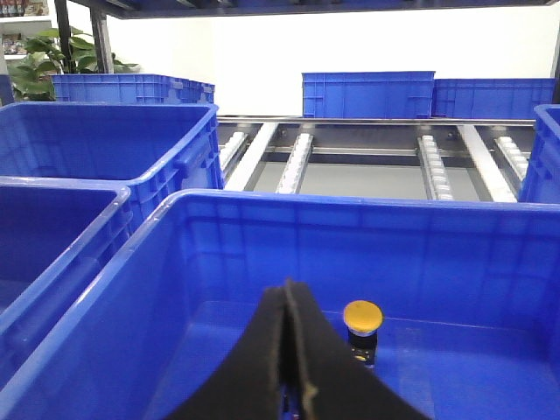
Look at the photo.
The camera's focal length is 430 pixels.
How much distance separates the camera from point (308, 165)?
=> 1106 mm.
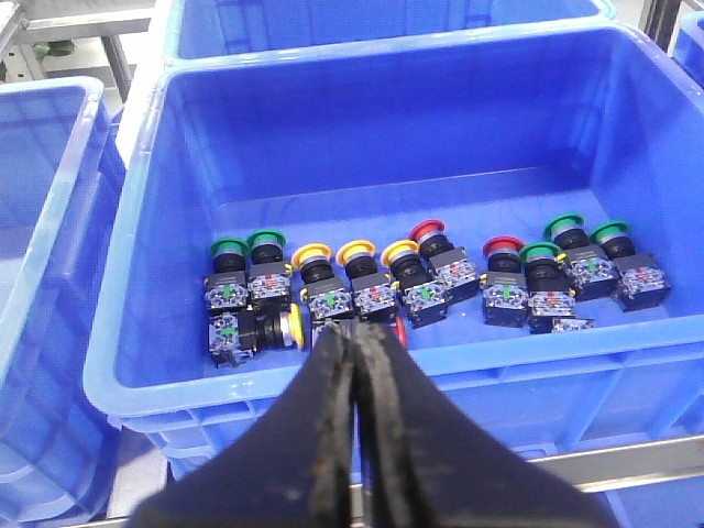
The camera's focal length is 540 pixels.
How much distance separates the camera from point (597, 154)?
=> 552 mm.
